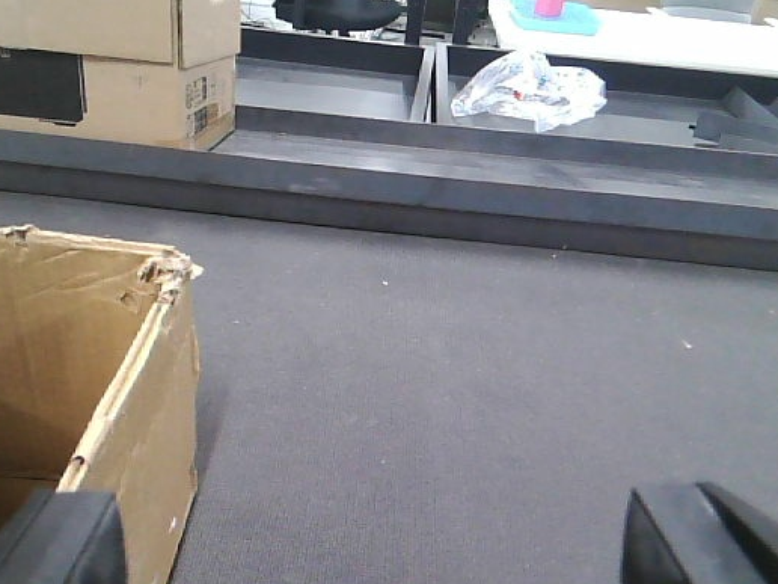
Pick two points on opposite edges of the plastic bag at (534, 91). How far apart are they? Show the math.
Actual size ~ 28.3 cm
Endpoints: (471, 80), (603, 104)
Size in the image = sqrt((603 - 471)**2 + (104 - 80)**2) = 134 px
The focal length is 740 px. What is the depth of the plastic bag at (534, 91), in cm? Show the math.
Distance = focal length * actual size / size in the image = 740 * 28.3 / 134 = 156.3 cm
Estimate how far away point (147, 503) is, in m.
0.379
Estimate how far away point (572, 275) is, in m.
0.833
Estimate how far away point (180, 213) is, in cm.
88.4
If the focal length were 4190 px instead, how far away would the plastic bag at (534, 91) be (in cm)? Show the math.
Distance = focal length * actual size / size in the image = 4190 * 28.3 / 134 = 884.9 cm
